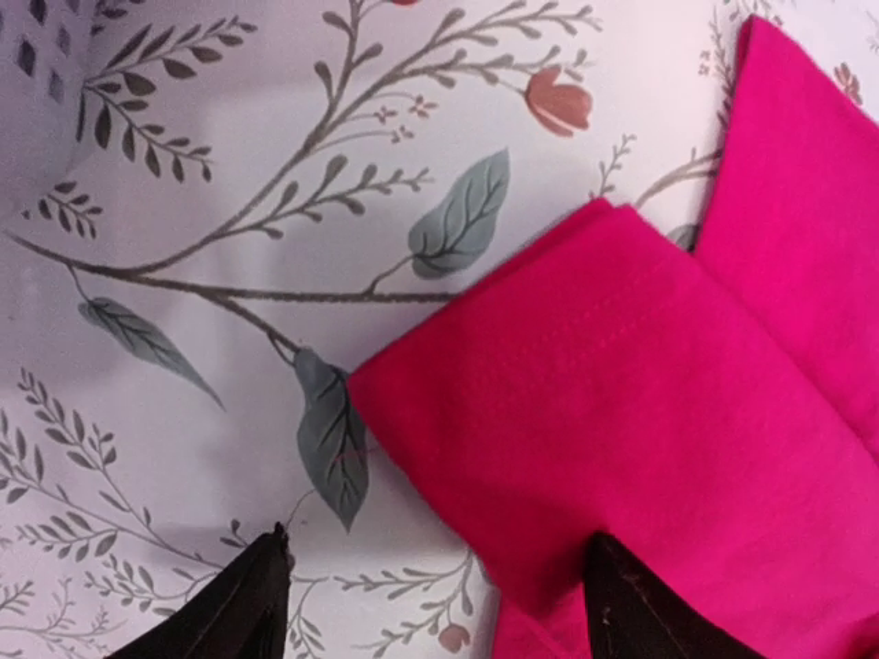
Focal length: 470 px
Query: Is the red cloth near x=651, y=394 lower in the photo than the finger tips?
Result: No.
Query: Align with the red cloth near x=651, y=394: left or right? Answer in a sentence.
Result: In this image, the red cloth near x=651, y=394 sits on the gripper's right.
